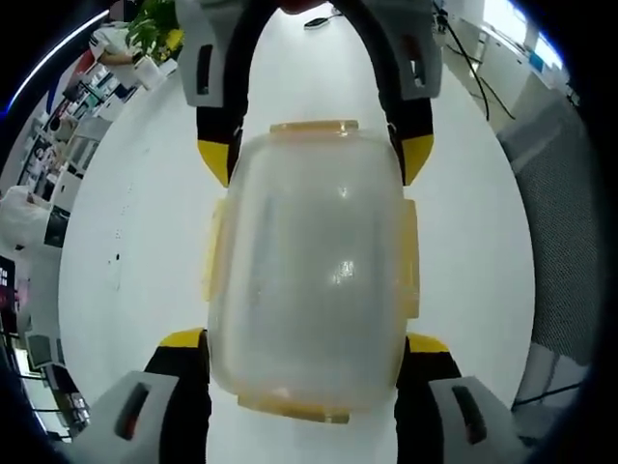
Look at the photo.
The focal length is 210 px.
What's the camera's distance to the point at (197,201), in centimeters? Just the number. 21.5
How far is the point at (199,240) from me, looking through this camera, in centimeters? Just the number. 20.0
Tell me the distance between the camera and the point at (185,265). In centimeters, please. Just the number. 19.5
